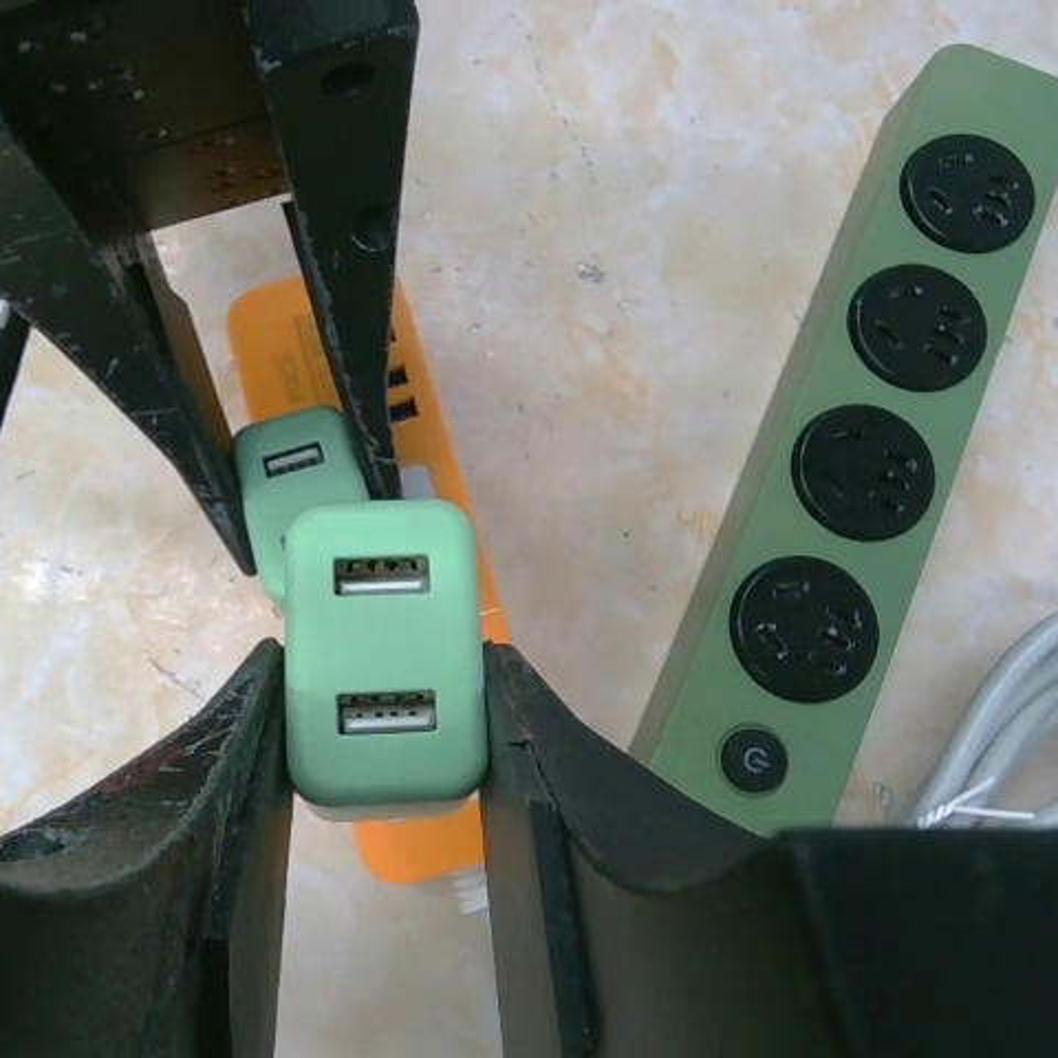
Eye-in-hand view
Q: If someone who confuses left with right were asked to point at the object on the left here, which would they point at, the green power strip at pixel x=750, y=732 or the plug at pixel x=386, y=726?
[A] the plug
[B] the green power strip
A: B
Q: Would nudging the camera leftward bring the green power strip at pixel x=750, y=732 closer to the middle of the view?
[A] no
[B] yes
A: A
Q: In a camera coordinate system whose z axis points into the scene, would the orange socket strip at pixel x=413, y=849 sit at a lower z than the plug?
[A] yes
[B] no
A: B
